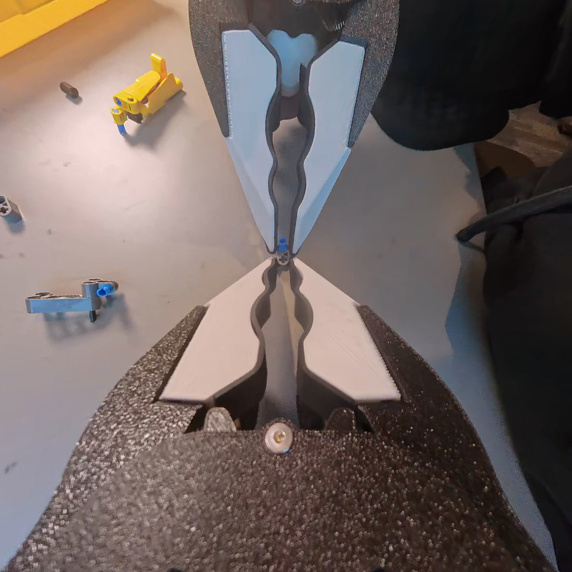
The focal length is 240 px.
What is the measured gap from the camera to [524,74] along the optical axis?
8.37 inches

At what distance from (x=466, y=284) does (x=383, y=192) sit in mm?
109

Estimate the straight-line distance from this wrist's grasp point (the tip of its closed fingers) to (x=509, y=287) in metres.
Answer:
0.165

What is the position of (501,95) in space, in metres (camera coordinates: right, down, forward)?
(0.211, -0.186, 0.235)

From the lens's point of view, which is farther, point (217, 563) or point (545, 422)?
point (545, 422)

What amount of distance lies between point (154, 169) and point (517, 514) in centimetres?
34.8

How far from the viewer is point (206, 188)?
188 millimetres

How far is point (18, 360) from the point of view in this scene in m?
0.130

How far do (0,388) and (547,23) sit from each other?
43.4 centimetres

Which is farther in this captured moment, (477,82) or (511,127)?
(511,127)

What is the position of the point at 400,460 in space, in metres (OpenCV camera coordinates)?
(0.023, 0.035, 0.049)

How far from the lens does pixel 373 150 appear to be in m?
0.238

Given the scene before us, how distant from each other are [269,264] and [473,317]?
0.183 metres

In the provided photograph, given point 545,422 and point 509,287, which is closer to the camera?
point 545,422

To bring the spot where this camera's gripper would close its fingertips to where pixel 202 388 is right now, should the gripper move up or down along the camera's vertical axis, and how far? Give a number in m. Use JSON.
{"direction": "down", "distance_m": 0.043}

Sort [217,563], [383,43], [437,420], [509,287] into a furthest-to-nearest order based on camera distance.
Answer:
[509,287] → [383,43] → [437,420] → [217,563]

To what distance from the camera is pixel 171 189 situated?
0.181 meters

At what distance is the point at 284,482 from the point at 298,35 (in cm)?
17.8

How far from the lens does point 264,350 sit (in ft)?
0.256

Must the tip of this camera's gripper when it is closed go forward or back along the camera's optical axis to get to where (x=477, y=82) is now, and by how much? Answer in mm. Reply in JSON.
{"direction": "forward", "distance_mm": 69}

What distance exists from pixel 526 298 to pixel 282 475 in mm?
200

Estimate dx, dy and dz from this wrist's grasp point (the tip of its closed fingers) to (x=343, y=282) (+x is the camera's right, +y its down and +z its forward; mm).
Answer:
(44, 12, 33)

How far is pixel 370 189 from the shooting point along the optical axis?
0.724 ft

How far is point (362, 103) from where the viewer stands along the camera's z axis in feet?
0.384

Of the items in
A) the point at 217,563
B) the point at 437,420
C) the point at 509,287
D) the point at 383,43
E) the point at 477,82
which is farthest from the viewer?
the point at 477,82

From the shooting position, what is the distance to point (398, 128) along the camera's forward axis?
24.0 centimetres

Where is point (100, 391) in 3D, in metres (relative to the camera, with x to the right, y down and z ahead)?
(-0.103, 0.059, 0.133)
